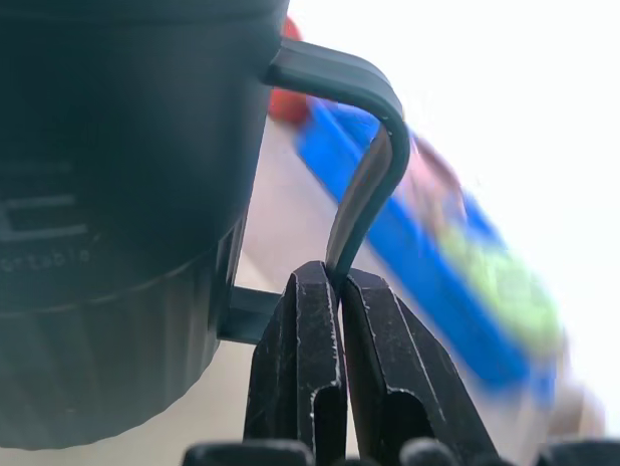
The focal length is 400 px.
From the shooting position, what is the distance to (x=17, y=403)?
0.260 feet

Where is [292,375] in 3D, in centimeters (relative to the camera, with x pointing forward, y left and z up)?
(5.9, 0.3, -2.1)

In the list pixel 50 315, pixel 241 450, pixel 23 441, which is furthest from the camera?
pixel 23 441

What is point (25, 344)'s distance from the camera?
0.068 metres

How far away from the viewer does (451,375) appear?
0.205 feet

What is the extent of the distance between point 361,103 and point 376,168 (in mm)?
13

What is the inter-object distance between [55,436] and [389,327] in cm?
8.4

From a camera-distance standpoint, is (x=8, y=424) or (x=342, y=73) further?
(x=8, y=424)

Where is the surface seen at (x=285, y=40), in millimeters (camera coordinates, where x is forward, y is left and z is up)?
(68, 4, 33)

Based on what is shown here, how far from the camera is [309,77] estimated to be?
0.208 ft

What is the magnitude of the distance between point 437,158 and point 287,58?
0.336 meters

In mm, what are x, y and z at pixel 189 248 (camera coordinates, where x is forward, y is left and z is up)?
(71, 22, -3)

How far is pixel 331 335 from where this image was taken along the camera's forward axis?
6.5 cm

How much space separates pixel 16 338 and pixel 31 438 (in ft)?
0.131

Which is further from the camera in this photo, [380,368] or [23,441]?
[23,441]

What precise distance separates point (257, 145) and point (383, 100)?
2.5 centimetres

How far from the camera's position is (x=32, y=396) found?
0.259ft

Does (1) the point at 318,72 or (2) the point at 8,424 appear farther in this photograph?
(2) the point at 8,424

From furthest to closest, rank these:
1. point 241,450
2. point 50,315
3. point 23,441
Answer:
1. point 23,441
2. point 50,315
3. point 241,450

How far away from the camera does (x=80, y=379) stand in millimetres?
80

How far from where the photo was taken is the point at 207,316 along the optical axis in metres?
0.090

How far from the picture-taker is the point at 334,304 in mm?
73
